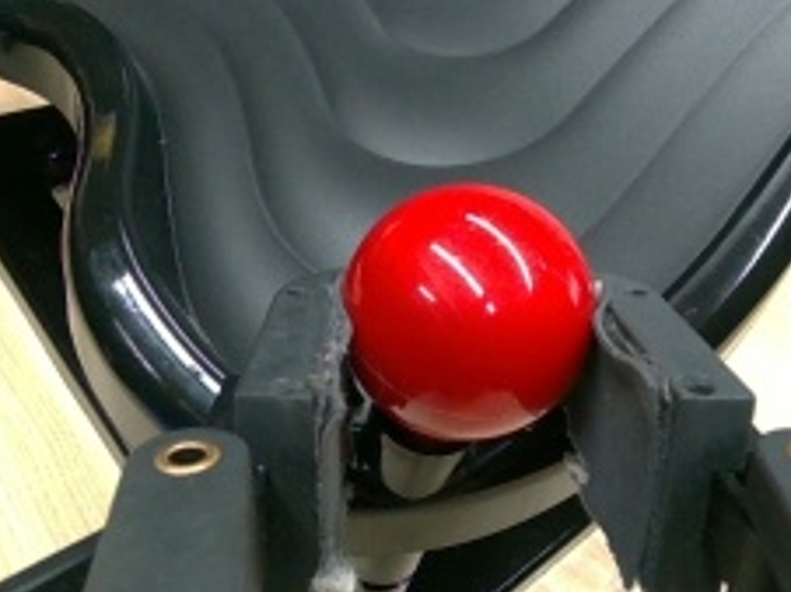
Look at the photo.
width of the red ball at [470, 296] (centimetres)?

2.8 cm, roughly.

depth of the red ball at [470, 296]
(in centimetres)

Close to 8.4 cm.

